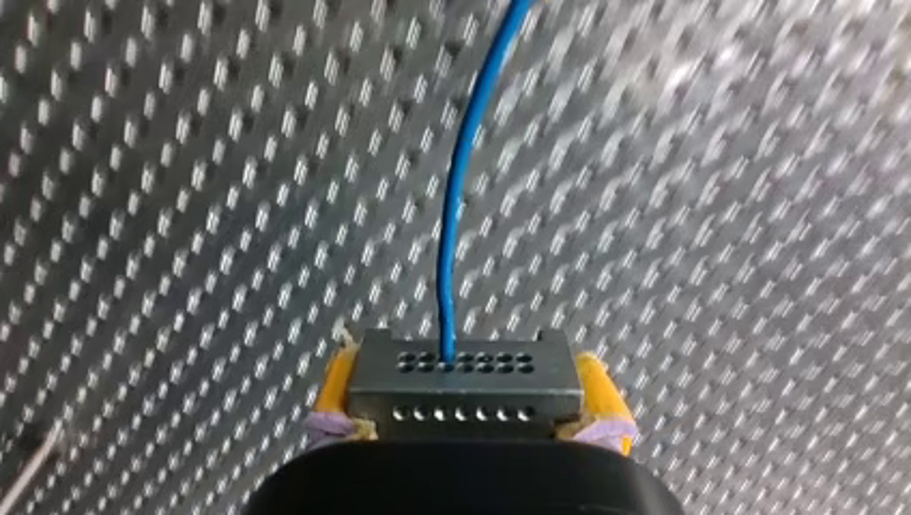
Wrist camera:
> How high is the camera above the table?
It's 0.236 meters up.
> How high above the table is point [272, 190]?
It's 0.000 meters up.
